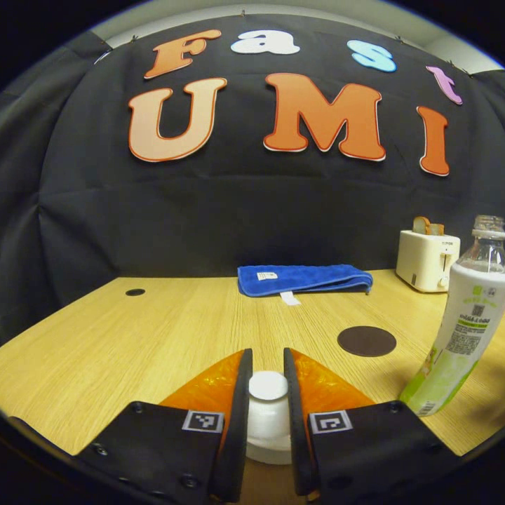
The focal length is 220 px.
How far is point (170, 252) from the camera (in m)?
0.614
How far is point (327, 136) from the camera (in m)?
0.524
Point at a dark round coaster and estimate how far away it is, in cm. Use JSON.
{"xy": [366, 341], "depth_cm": 31.7}
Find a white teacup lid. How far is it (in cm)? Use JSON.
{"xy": [266, 381], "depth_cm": 10.2}
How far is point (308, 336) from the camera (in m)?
0.353
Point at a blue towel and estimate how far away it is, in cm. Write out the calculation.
Position in the image: (263, 279)
Edges: (239, 281), (371, 275)
Apparent span = sqrt((371 - 239)**2 + (281 - 275)**2) = 132 px
True span ~ 34.9 cm
Distance from the camera = focal length * true span / apparent span = 220 * 34.9 / 132 = 58.2 cm
